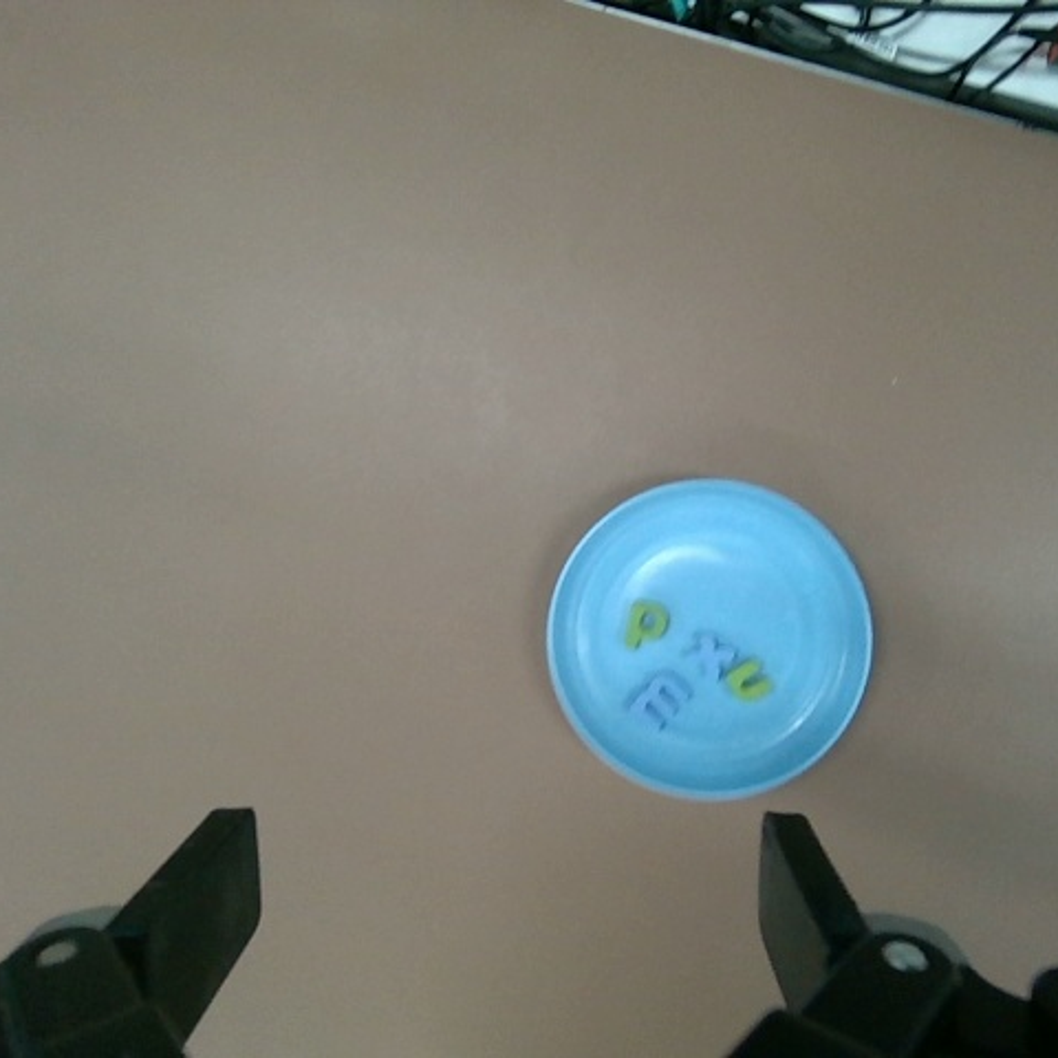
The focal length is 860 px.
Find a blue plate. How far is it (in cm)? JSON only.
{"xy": [710, 633], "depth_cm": 54.7}
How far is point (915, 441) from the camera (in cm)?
53.4
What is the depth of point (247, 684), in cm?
60.6
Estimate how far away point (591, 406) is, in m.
0.561
